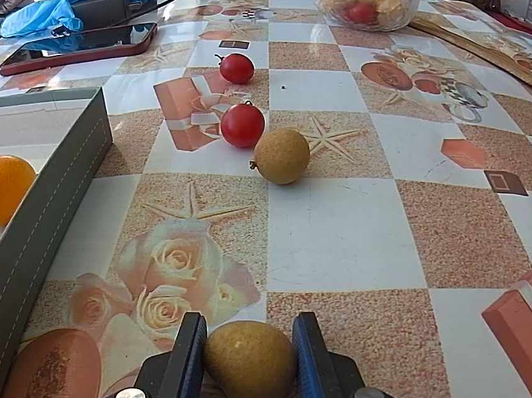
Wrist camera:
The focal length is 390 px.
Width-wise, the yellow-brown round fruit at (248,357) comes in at 23 mm.
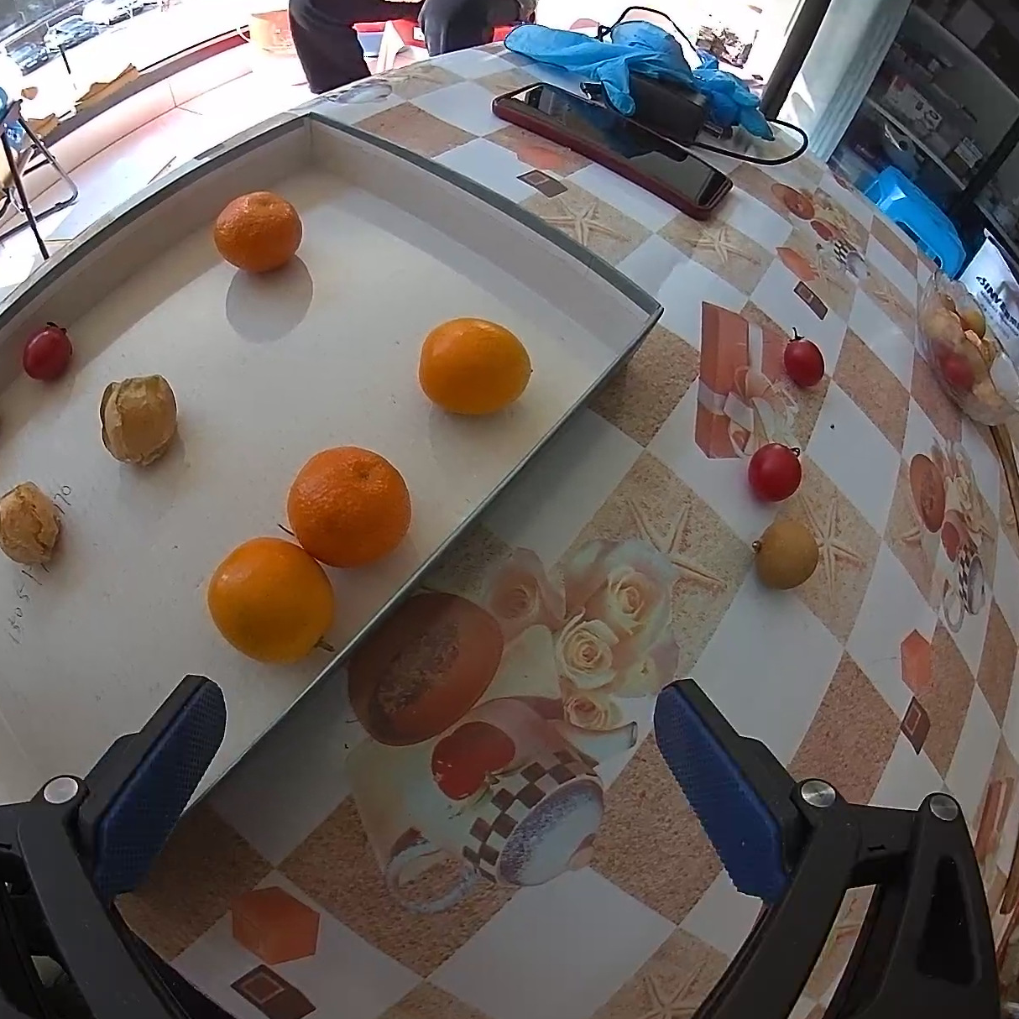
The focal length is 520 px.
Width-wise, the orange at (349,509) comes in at 34 mm.
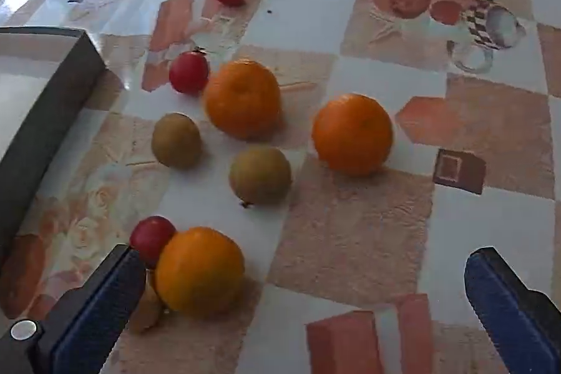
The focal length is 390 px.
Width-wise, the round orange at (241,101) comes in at 37 mm.
